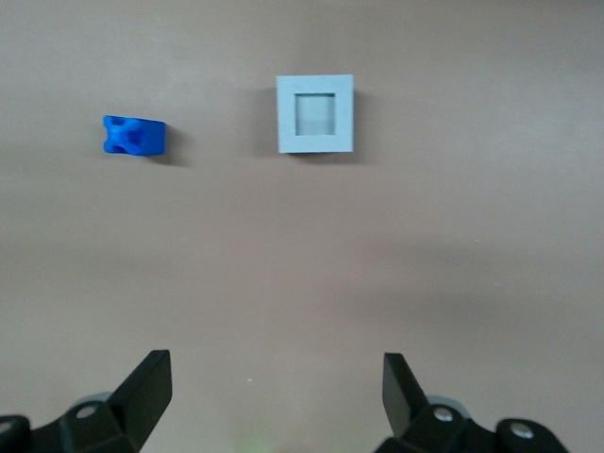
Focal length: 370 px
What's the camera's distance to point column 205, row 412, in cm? Its depth is about 60.5 cm.
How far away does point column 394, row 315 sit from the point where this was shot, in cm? I'd estimate 56.4 cm.
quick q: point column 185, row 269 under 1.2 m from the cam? Yes
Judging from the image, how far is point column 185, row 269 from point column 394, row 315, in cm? About 32.9 cm apart.
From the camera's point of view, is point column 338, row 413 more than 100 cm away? No
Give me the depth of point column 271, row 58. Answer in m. Somewhere near 0.493 m.
